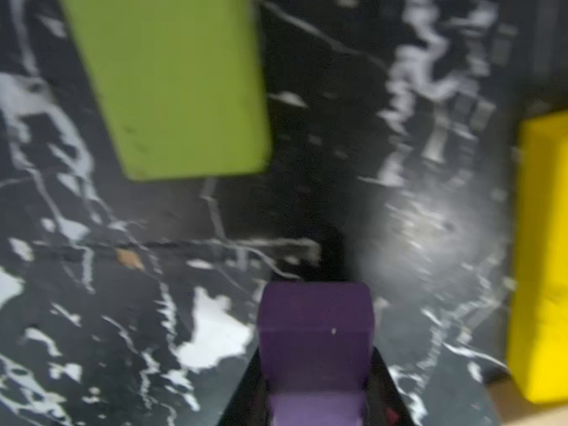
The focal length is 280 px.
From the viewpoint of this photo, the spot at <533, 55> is 5.6 centimeters away.
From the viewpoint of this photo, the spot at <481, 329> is 9.6 centimeters away.
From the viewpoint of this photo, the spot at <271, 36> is 6.4 centimeters away.
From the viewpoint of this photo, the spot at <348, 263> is 8.9 centimeters away.
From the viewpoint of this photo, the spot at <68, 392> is 14.1 centimeters away.
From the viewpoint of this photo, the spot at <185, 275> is 10.0 centimeters away.
